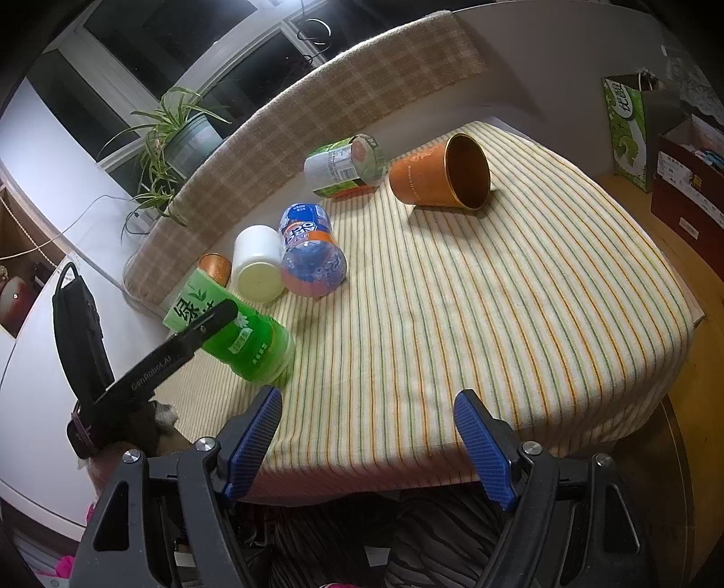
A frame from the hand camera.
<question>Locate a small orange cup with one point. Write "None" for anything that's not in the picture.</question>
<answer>(215, 268)</answer>
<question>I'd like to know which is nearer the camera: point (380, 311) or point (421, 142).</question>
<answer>Point (380, 311).</answer>
